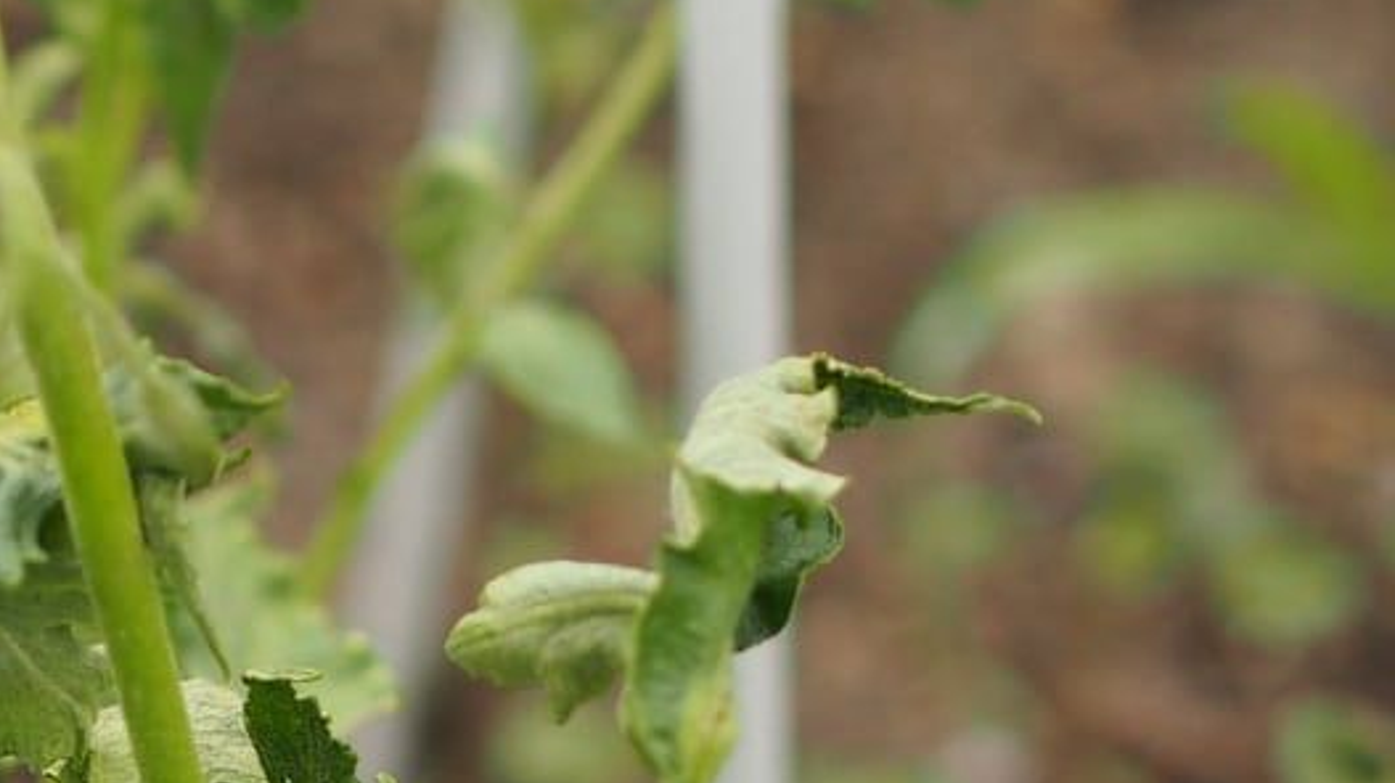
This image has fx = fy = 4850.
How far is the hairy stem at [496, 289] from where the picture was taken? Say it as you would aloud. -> Six hundred seventeen millimetres
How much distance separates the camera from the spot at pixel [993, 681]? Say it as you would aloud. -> Nine hundred four millimetres
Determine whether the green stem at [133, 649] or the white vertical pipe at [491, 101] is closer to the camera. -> The green stem
